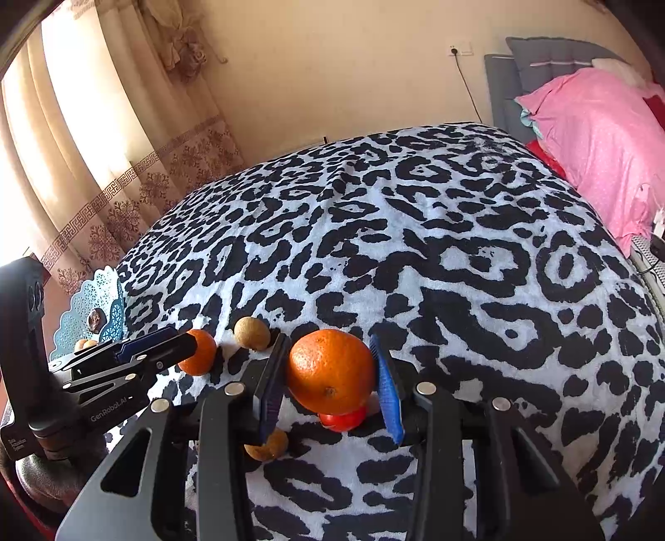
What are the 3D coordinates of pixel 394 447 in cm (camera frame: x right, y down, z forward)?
(3.6, 9.8, 11.9)

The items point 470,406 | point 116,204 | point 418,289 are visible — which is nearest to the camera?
point 470,406

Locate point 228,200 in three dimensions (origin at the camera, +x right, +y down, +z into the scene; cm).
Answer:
(-17.7, -12.8, 40.7)

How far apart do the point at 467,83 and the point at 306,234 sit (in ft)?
5.212

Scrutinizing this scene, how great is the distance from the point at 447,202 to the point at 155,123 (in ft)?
4.251

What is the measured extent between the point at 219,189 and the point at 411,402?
51.9 centimetres

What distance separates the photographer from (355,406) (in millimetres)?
98

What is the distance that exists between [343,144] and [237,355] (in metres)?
0.382

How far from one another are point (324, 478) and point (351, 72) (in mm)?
1647

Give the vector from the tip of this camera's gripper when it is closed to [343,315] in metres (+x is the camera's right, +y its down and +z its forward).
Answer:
(0.009, -0.006, 0.062)

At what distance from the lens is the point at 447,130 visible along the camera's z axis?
1.150 feet

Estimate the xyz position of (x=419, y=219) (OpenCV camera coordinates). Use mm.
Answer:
(85, -53, 232)

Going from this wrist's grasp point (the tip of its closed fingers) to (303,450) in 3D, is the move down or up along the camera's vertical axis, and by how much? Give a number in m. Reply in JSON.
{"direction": "down", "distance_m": 0.073}

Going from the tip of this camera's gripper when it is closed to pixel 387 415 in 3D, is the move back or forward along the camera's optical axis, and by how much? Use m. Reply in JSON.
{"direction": "back", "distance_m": 0.050}

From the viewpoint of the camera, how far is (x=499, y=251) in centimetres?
17.8

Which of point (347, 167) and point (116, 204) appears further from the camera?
point (116, 204)

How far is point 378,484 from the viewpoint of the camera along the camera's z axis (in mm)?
106

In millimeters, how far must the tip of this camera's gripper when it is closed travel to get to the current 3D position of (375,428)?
60

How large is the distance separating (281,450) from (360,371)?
83mm

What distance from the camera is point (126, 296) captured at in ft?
1.052

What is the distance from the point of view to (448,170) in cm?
27.0

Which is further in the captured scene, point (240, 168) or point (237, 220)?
point (240, 168)

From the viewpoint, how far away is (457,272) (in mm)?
180

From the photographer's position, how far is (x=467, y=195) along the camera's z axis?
0.764 feet

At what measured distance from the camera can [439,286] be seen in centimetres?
17.9

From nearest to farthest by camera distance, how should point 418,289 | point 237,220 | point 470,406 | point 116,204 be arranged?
point 470,406
point 418,289
point 237,220
point 116,204

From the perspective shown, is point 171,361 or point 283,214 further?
point 283,214
